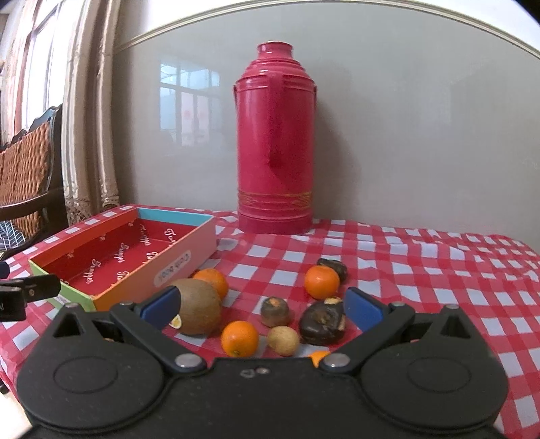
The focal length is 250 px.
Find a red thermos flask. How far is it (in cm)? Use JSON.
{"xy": [275, 145], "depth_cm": 37.1}
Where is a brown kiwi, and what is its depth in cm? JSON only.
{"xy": [199, 310], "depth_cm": 20.9}
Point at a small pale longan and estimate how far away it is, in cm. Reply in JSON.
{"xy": [283, 340], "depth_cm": 19.2}
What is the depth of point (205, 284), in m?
0.23
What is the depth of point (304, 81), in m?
0.37
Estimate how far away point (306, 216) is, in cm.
46.3
